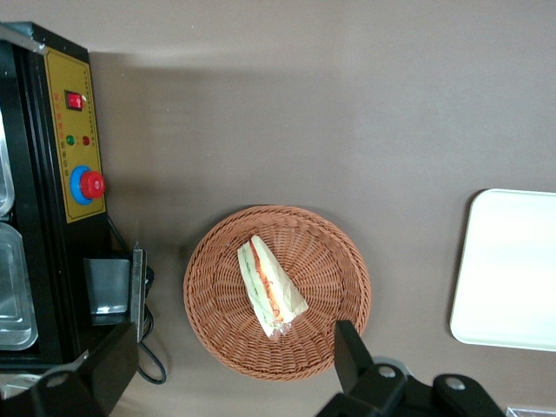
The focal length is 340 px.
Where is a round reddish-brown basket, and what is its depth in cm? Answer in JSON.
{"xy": [217, 295], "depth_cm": 57.7}
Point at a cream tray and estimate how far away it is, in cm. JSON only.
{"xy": [508, 269], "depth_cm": 55.0}
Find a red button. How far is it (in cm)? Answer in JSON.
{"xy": [88, 184], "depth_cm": 48.2}
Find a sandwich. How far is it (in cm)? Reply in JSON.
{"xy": [271, 287], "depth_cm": 47.9}
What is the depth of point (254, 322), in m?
0.583
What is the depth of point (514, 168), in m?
0.523
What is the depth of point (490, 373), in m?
0.589
